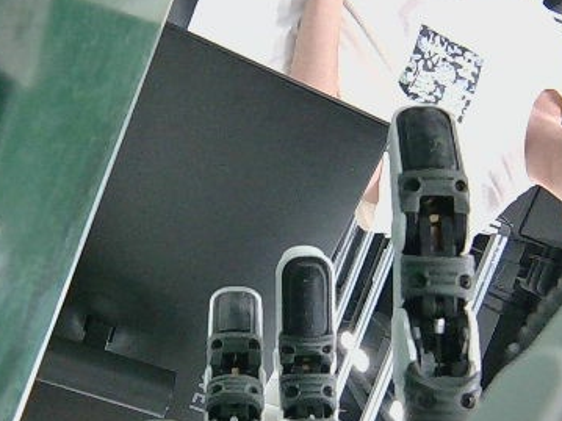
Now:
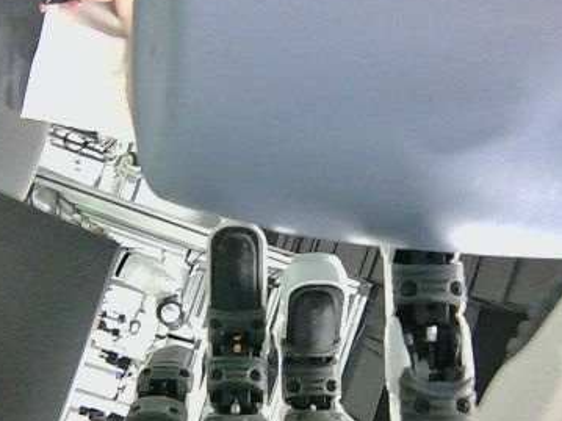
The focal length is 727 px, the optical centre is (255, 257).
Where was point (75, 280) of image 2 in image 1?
[344, 159]
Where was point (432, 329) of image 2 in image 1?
moved
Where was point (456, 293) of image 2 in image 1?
moved
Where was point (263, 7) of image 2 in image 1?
out of view
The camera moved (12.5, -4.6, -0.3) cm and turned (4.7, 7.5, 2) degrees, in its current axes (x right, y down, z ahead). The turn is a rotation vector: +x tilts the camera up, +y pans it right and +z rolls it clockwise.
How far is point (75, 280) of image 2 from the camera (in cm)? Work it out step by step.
Same point in image 1: (344, 159)
Lens distortion: small
Without the rotation = (344, 159) rotated by (-4.7, -7.5, -2) degrees = (246, 218)
Disparity in x = 246 − 75 = 171 px
Pixels from centre = 246 − 255 = -9 px
Depth = (focal length × move right − pixels from centre × move ahead) ÷ disparity = (727 × 12.5 − (-9) × (-0.3)) ÷ 171 = (9087.5 − 2.7) ÷ 171 = 9084.8 ÷ 171 = 53.1 cm
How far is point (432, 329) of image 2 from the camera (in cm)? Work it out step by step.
Same point in image 1: it moved, so can't triangulate
Estimated depth ≈ 17.2 cm
